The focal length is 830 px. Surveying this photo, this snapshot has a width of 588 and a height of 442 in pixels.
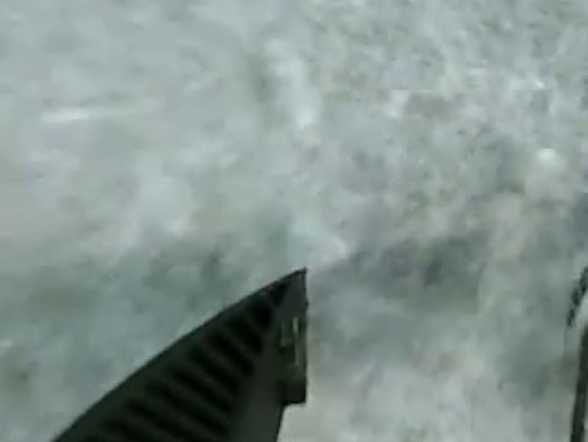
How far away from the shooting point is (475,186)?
5.31 inches

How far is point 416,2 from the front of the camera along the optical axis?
120 millimetres

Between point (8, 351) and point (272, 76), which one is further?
point (8, 351)

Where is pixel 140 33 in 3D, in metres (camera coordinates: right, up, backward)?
(-0.023, 0.028, -0.125)

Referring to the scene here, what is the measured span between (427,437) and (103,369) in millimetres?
64

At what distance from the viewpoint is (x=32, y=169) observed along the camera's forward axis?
139mm

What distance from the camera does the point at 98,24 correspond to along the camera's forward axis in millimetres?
125

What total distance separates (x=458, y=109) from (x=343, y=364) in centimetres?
5.5

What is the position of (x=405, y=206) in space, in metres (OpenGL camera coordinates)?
(0.019, 0.002, -0.137)

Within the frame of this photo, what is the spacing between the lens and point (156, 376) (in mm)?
105

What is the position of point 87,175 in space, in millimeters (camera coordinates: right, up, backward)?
(-34, 8, -139)

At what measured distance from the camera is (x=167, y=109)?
0.132 meters

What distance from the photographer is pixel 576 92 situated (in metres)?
0.125

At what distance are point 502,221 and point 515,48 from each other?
30 millimetres

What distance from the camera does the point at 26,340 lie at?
0.516ft

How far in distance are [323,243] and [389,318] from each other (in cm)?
2.0

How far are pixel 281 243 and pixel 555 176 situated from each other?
0.047m

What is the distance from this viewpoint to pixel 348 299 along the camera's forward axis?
148 mm

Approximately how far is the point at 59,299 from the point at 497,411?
0.277 feet

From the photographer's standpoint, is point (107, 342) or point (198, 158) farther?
point (107, 342)
